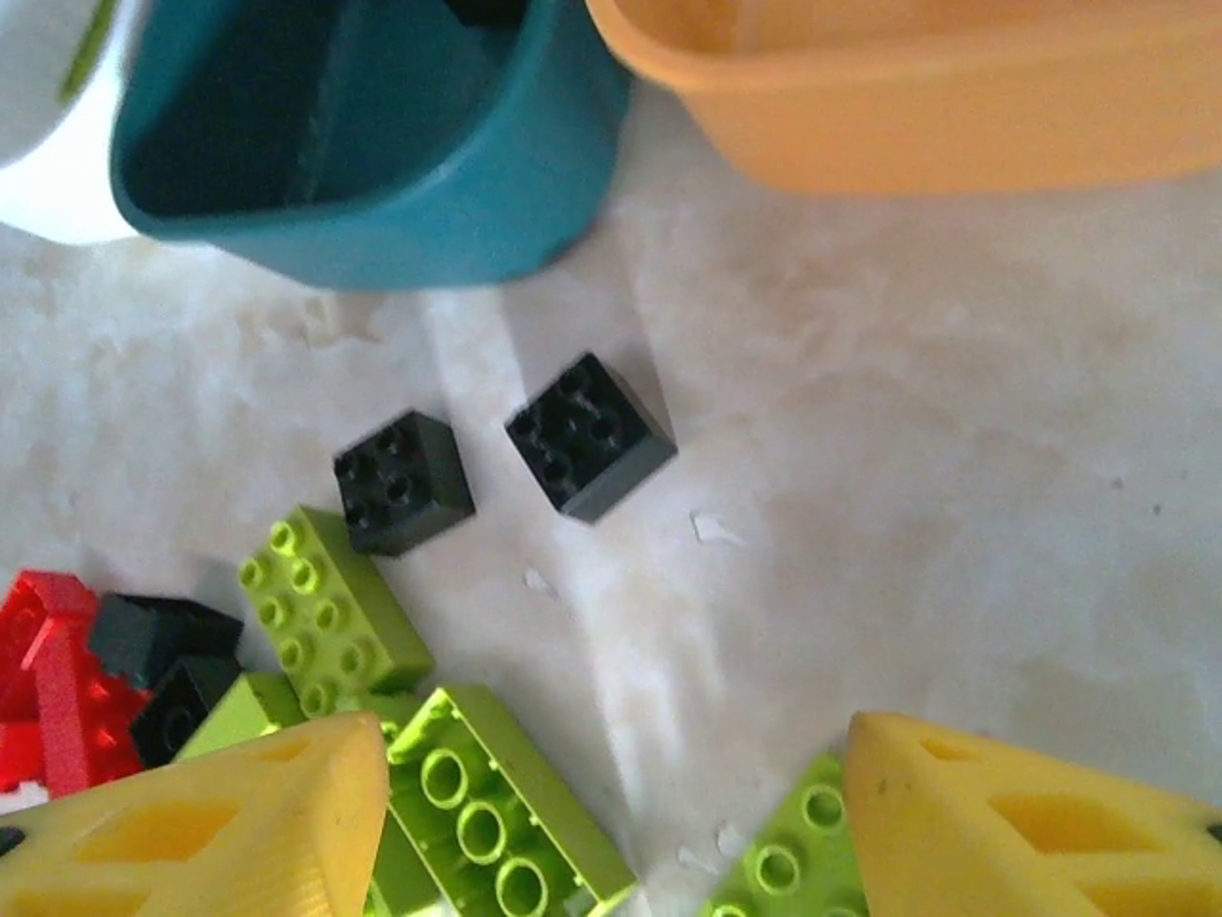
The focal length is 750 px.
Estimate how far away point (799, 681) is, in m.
0.17
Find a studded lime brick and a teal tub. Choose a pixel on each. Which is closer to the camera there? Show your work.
Studded lime brick: pixel (333, 619), depth ≈ 21.2 cm
Teal tub: pixel (354, 144), depth ≈ 28.2 cm
Comparison: 21.2 < 28.2
Closer: studded lime brick
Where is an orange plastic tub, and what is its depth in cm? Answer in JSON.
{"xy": [825, 96], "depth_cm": 13.8}
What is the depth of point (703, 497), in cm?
19.3
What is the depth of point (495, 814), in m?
0.17
